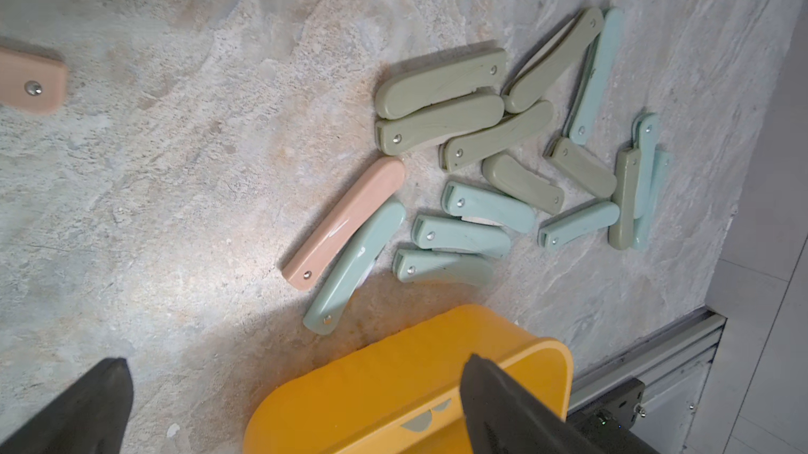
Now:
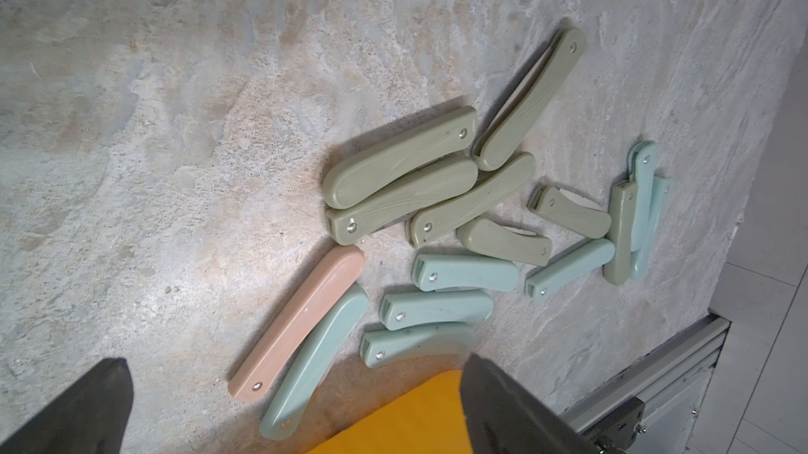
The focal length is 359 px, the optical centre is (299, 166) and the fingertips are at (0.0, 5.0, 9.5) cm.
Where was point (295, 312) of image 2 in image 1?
[344, 210]
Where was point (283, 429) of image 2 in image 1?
[325, 324]
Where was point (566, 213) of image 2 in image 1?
[577, 165]
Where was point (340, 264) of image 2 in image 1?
[385, 170]
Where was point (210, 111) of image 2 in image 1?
[294, 14]
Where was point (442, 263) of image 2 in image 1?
[469, 190]
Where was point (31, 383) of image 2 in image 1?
[127, 233]
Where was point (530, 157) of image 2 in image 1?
[548, 105]
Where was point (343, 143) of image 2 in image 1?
[394, 63]
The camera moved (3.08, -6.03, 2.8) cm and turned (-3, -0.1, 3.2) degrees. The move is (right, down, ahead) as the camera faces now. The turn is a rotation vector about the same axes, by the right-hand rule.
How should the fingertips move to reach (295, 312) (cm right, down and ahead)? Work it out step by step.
Match in image 1: (344, 210)
Lens distortion: small
With the camera's turn undone = (344, 210) rotated by (3, 0.1, -3.2) degrees = (346, 188)
Disparity in y = 188 - 312 = -124 px
Pixels from centre = 188 - 166 = 22 px
Depth = (focal length * move down - pixels from centre * move ahead) / disparity = (359 * (-6.03) - 22 * 2.8) / (-124) = (-2164.77 - 61.6) / (-124) = -2226.37 / (-124) = 18.0 cm
Right of the camera: about -0.2 cm
Down from the camera: about 6.8 cm
From the fingertips = (right, down, depth) - fingertips = (-0.2, 6.8, 18.0) - (0.0, 5.0, 9.5) = (-0.2, 1.8, 8.5) cm
Between the fingers? no
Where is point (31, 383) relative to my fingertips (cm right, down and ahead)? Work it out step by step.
Match in image 1: (127, 233)
Lens distortion: small
With the camera's turn undone = (127, 233) rotated by (3, 0.1, -3.2) degrees = (133, 223)
Disparity in y = 223 - 383 = -160 px
Pixels from centre = 223 - 166 = 57 px
Depth = (focal length * move down - pixels from centre * move ahead) / disparity = (359 * (-6.03) - 57 * 2.8) / (-160) = (-2164.77 - 159.6) / (-160) = -2324.37 / (-160) = 14.5 cm
Right of the camera: about -10.8 cm
Down from the camera: about 8.2 cm
From the fingertips = (right, down, depth) - fingertips = (-10.8, 8.2, 14.5) - (0.0, 5.0, 9.5) = (-10.8, 3.2, 5.0) cm
Between the fingers? no
